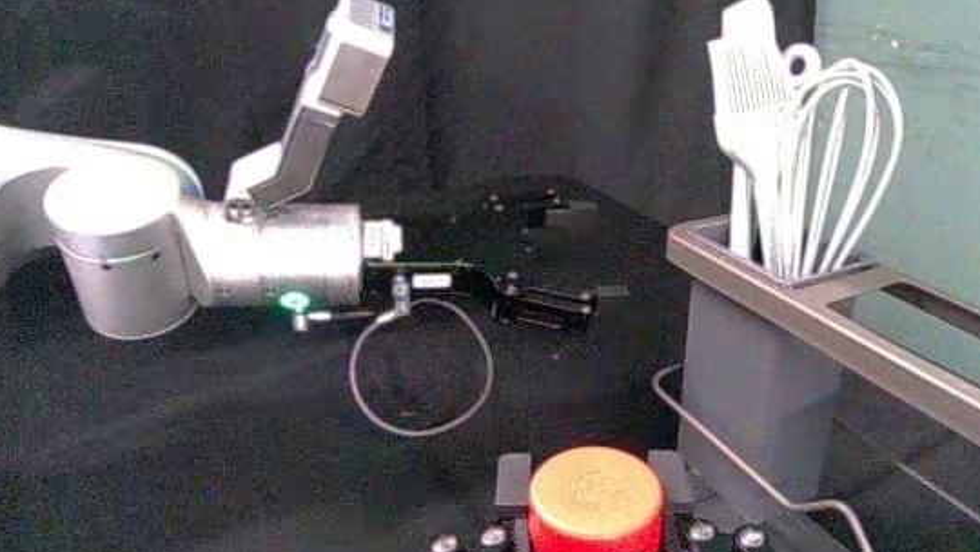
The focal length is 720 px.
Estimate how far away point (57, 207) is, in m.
0.339
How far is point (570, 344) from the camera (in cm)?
53.8
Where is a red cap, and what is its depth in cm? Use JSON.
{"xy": [597, 496], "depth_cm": 13.6}
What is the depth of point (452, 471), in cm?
40.7
